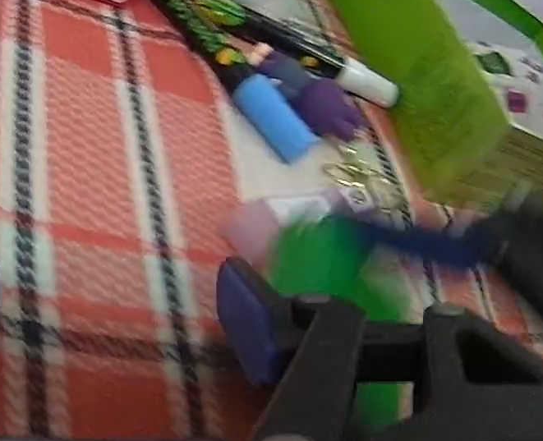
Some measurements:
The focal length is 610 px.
Where in the image do you see the green tray box, and how far from the camera (in inches)? If something is missing from the image, reply none. (417, 33), 14.0 inches
How much further away from here is the marker at (286, 45) than point (103, 11)? If something is missing from the image, reply none. I'd say 2.2 inches.
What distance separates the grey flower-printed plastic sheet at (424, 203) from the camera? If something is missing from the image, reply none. none
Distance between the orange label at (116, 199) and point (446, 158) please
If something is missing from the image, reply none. none
